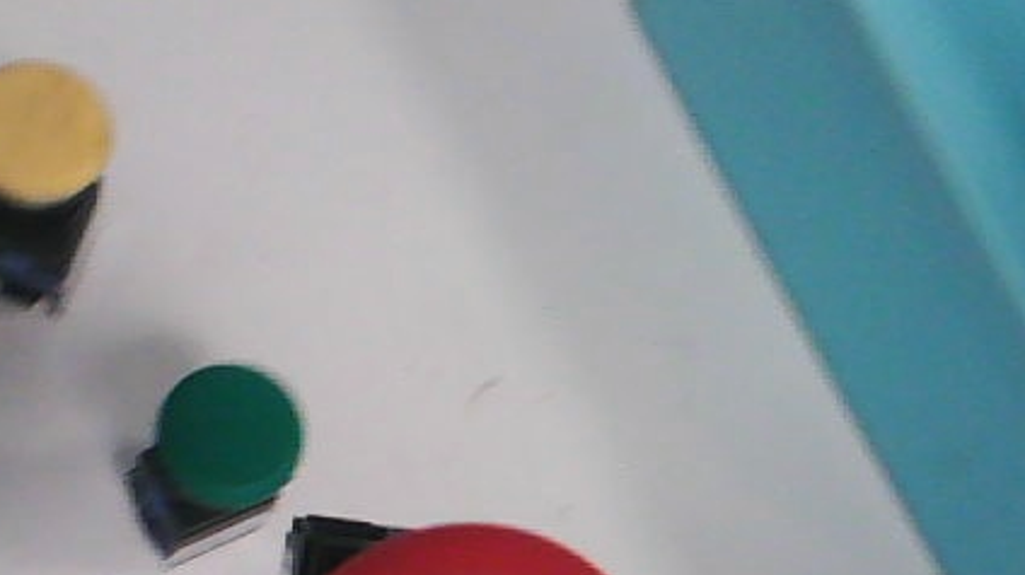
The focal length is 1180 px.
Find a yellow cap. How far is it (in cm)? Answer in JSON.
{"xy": [32, 124], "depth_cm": 32.4}
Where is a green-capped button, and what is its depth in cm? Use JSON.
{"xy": [230, 431], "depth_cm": 32.0}
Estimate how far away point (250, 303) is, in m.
0.413
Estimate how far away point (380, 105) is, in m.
0.452
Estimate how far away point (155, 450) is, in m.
0.335
